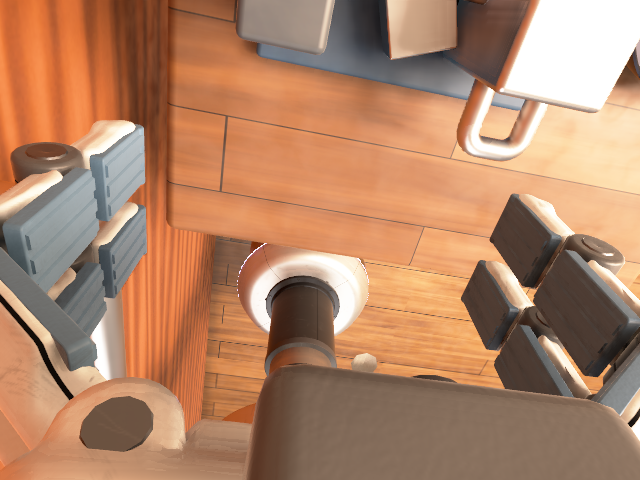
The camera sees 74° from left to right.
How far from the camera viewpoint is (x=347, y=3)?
1.089ft

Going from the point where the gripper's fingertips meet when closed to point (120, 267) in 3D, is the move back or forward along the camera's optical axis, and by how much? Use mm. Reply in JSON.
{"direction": "back", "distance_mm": 20}

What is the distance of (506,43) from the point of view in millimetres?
241

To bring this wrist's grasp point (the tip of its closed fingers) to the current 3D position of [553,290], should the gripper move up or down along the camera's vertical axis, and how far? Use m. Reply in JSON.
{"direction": "down", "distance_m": 0.020}

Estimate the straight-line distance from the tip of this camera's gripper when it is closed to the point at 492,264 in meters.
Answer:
0.06

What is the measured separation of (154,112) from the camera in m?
0.59

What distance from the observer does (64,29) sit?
338 millimetres

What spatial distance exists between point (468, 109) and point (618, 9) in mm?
95

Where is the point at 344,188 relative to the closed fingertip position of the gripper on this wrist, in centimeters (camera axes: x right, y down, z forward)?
(2.5, -4.7, 29.1)

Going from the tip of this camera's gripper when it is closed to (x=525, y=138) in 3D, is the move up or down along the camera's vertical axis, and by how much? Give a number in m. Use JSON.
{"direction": "up", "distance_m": 0.066}

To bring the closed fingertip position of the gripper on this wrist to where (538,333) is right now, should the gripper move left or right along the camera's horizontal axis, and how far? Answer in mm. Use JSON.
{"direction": "right", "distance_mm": 65}

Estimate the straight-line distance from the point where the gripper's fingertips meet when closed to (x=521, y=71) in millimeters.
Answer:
168

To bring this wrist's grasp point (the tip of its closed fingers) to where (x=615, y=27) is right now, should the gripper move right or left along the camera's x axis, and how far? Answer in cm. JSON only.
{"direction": "right", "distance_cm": 15.7}

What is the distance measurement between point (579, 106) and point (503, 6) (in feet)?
0.24

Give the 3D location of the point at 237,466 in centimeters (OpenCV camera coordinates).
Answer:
(-0.9, 2.5, 4.8)

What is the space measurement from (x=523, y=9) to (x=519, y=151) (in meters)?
0.11

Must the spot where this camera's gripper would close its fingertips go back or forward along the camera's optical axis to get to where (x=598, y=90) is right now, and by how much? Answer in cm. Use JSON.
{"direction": "forward", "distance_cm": 9.5}

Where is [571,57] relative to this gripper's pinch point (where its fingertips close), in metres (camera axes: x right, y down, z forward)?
(0.138, -0.094, 0.085)

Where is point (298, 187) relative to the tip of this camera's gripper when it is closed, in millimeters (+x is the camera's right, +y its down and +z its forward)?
(-23, -48, 290)

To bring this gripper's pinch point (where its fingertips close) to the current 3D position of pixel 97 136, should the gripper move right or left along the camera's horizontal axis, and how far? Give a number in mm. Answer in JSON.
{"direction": "left", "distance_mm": 61}
